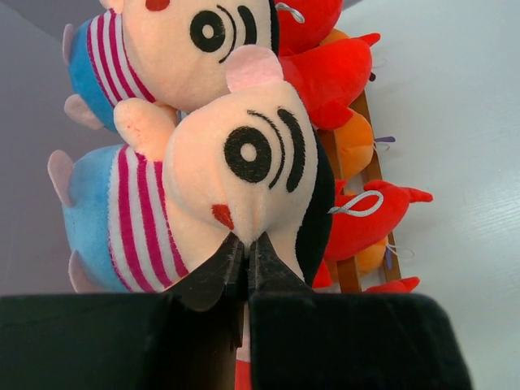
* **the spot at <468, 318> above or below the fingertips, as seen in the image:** Below.
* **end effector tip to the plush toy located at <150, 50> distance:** 12.6 centimetres.
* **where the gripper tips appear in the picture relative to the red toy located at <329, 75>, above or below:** Below.
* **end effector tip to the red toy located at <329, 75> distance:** 23.3 centimetres.
